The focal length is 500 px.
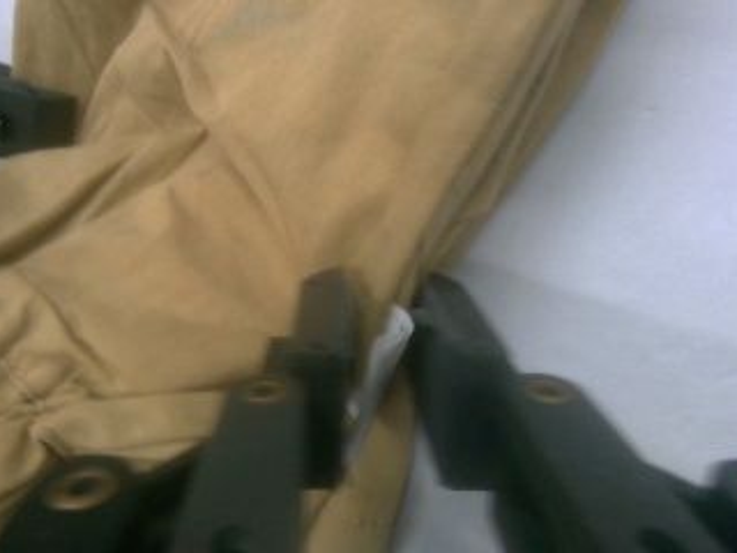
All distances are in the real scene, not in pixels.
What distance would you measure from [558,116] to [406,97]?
0.140 feet

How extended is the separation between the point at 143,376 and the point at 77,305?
1.41 inches

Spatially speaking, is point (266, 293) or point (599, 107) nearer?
point (266, 293)

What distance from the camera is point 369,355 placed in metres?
0.085

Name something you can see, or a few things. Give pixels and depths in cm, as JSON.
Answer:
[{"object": "white label", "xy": [385, 351], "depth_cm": 8.5}]

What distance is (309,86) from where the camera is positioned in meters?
0.103

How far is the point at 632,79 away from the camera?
120mm

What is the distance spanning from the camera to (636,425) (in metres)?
0.101

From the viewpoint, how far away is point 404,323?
8.5 cm

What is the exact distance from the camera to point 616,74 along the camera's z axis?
0.121 meters

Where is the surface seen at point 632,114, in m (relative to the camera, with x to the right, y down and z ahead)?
(0.060, -0.037, 0.118)

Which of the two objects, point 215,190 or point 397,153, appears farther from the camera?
point 215,190

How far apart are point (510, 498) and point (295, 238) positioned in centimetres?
5.6

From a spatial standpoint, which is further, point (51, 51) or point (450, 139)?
point (51, 51)

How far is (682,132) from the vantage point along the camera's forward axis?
0.114 m

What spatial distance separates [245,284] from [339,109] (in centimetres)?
3.9

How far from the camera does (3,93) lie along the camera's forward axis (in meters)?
0.136

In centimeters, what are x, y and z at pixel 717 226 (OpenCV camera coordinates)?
(7.1, -1.0, 10.7)
